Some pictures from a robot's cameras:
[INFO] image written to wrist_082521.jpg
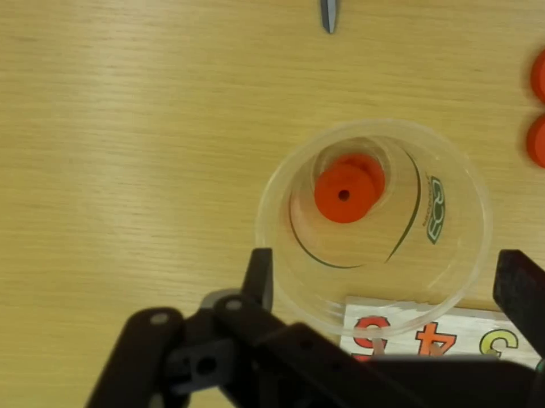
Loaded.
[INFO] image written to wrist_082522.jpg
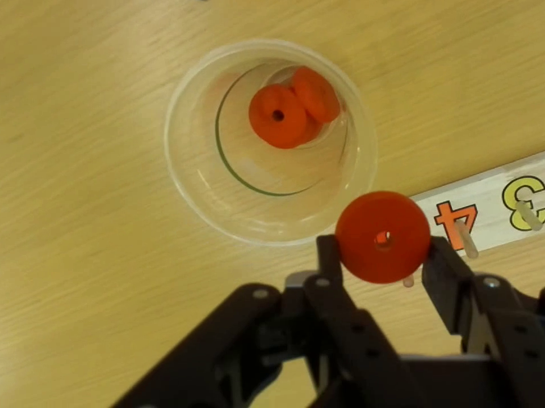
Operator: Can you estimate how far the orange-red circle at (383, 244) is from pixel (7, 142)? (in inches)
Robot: approximately 11.8 inches
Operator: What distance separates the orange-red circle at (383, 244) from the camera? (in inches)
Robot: approximately 6.2 inches
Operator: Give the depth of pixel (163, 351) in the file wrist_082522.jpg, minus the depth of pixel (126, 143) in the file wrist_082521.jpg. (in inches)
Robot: 4.9 inches
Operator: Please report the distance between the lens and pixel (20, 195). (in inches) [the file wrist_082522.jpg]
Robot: approximately 13.7 inches
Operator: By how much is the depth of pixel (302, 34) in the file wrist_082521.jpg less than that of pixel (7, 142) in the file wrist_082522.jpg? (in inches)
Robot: 3.4 inches
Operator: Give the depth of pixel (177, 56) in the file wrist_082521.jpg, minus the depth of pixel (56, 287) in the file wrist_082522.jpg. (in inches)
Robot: -5.1 inches
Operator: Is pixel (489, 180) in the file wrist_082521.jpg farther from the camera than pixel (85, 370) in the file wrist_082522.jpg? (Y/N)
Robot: N
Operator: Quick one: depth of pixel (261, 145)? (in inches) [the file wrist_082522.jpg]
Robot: approximately 11.7 inches
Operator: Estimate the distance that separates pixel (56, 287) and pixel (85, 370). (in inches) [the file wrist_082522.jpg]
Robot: approximately 3.9 inches
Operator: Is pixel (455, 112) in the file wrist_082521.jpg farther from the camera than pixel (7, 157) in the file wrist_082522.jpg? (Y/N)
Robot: N
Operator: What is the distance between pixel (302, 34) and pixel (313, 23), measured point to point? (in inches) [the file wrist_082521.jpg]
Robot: approximately 0.3 inches
